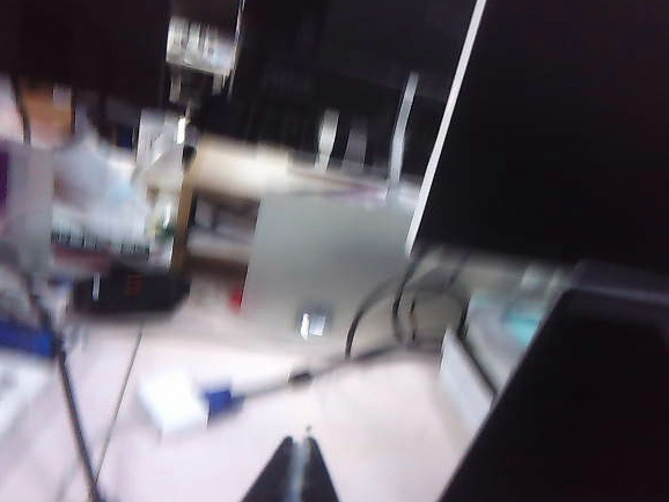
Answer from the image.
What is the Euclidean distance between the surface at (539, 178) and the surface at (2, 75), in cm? 53.1 centimetres
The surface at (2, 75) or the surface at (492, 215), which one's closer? the surface at (492, 215)
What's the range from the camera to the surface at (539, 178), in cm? 39.5 centimetres
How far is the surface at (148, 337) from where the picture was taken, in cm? 52.9 centimetres
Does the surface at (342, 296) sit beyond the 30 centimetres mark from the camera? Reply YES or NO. YES
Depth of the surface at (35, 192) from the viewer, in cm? 49.1 centimetres
